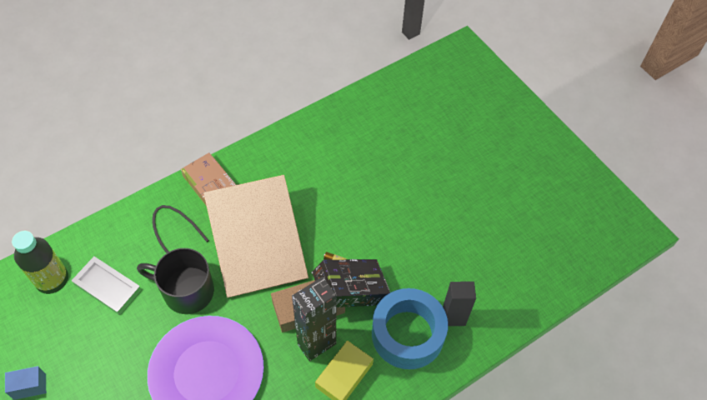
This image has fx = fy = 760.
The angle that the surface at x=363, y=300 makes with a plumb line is 0 deg.
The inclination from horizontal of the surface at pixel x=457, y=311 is 90 deg.
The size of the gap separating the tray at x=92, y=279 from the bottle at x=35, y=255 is 1.3 cm.
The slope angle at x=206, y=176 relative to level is 0 deg.
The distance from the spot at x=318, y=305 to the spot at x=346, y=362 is 16.8 cm.
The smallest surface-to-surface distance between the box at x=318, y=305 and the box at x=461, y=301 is 17.2 cm.
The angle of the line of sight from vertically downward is 31 deg.
